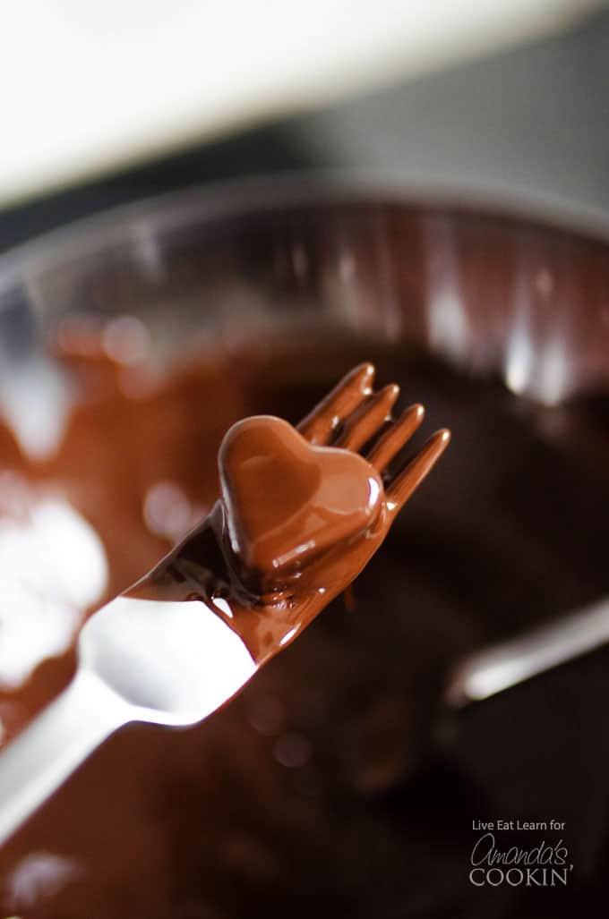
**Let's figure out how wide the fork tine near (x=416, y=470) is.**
0.4 cm

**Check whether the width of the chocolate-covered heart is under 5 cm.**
Yep

